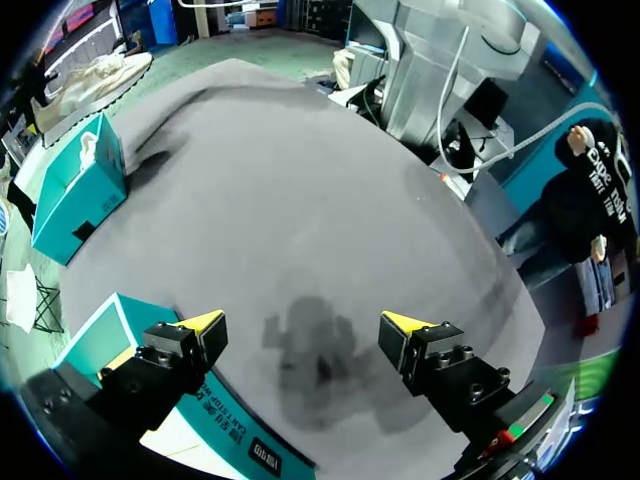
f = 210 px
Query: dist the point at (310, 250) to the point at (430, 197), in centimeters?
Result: about 29.5 centimeters
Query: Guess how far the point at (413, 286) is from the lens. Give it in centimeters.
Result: about 34.2 centimeters
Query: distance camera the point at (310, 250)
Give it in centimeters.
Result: about 34.8 centimeters
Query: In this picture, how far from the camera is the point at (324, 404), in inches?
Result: about 9.9 inches
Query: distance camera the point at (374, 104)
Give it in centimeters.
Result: about 87.9 centimeters
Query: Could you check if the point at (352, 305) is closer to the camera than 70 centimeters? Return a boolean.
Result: true
